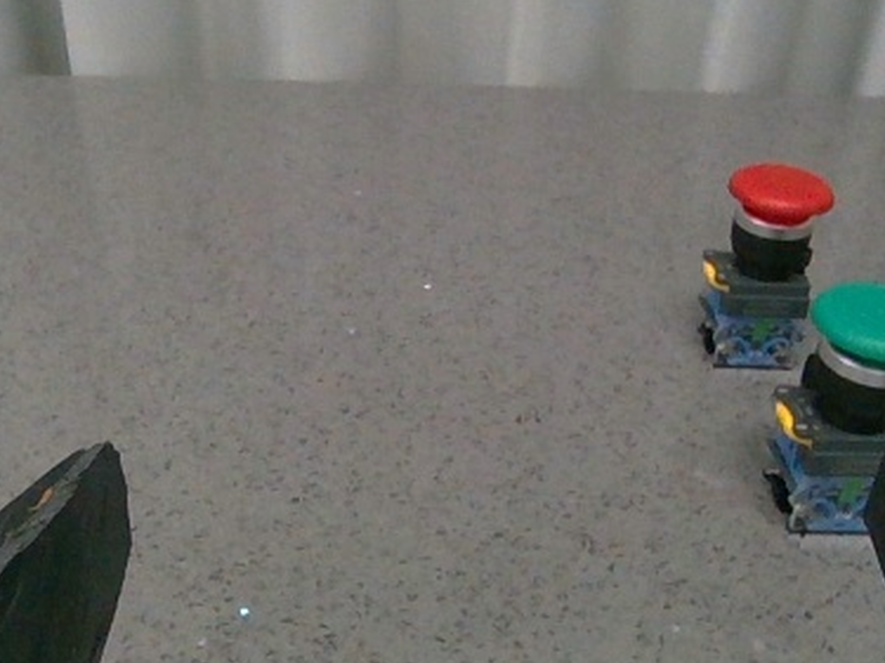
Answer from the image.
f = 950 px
> Tell me the distance from the viewpoint to the red-capped button at column 779, row 194. Give it in cm. Number only.
35.1
> Judging by the image, how wide do you think the red-capped button at column 779, row 194 is, in cm? Number only.
3.6
> Distance of the green-capped button at column 879, row 324 from the lens, in cm? Number only.
27.1
> Quick check: how far is the green-capped button at column 879, row 324 from the red-capped button at column 779, row 194, in cm? Number only.
9.1
